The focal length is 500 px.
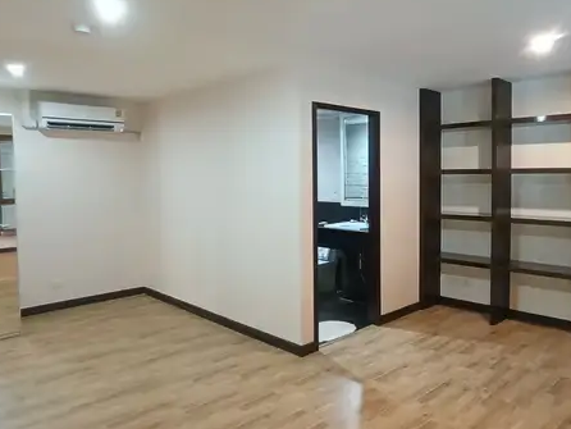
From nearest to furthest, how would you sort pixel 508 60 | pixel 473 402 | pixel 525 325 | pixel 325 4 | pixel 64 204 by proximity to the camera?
1. pixel 325 4
2. pixel 473 402
3. pixel 508 60
4. pixel 525 325
5. pixel 64 204

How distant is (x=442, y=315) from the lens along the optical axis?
513cm

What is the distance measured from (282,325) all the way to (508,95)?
3127 millimetres

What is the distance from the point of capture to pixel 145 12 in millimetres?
2806

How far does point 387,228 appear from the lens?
16.0 feet

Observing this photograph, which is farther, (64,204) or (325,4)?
(64,204)

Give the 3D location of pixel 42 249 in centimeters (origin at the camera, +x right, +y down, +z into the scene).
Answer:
(-258, 36, 565)

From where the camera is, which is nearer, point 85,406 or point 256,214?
point 85,406

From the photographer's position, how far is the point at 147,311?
5685 millimetres

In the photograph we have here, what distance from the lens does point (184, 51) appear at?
3.72 m

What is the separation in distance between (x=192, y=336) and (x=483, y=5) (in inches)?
146

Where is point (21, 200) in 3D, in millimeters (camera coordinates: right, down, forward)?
(-2722, -154, 5467)

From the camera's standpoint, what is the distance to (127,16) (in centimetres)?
288

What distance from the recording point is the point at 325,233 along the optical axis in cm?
599

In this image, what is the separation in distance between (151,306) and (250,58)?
3265 millimetres

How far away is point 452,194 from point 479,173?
1.90ft

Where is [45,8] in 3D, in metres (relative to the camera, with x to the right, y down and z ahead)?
(-1.27, -1.10, 2.77)

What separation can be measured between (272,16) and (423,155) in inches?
114

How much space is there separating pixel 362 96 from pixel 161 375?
9.55 feet

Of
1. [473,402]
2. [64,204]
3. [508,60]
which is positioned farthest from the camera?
[64,204]

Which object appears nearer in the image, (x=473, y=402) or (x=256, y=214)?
(x=473, y=402)

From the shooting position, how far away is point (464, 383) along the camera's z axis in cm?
353

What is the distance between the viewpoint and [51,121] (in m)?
5.36
